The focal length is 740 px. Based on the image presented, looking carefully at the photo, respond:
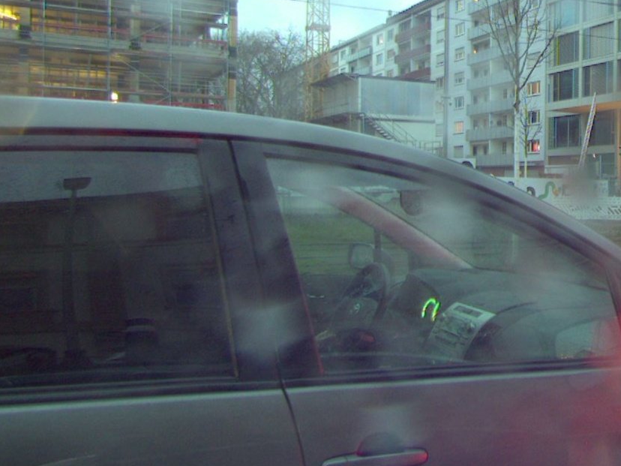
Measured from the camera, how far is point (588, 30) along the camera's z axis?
57.7 m

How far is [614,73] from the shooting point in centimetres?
5477

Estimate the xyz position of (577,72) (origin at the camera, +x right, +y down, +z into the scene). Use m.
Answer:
(22.45, -12.98, 58.99)

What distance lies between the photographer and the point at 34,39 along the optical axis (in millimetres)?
40745

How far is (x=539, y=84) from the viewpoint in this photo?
7169 centimetres

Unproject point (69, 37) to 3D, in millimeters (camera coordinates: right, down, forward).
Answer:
(-12730, -10277, 42855)

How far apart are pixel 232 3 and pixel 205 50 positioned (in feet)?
10.6

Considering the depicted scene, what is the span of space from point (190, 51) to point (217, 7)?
6.94 meters

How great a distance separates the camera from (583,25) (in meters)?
58.2

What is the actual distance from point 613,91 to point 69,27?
128 feet

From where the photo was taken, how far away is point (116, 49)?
141 feet

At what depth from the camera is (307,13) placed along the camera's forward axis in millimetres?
66221

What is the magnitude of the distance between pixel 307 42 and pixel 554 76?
22359 millimetres

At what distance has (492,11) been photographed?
1154cm

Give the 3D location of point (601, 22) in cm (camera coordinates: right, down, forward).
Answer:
(2353, -1637, 5602)

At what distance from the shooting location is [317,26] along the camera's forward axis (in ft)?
216

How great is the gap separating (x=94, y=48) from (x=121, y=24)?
7.56ft

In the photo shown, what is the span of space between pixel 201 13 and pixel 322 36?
58.4 feet
